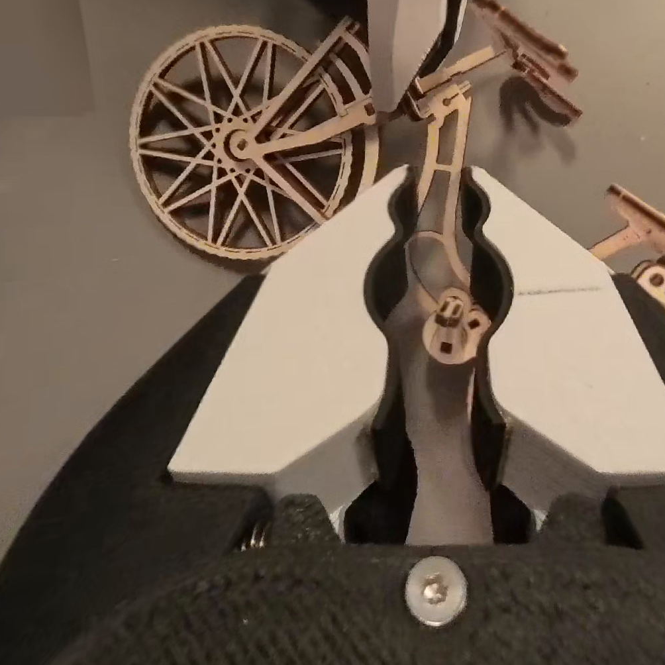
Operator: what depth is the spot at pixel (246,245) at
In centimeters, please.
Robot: The spot at pixel (246,245) sits about 17.1 centimeters away.
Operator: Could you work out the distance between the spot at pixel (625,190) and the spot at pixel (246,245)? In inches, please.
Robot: Looks like 4.6 inches.
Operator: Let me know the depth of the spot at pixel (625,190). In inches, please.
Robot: I'd say 5.5 inches.
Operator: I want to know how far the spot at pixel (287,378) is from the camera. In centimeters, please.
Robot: Maybe 8.2 centimeters.
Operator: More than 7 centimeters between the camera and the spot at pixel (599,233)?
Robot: yes
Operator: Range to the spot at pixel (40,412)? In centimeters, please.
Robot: Maybe 18.7 centimeters.
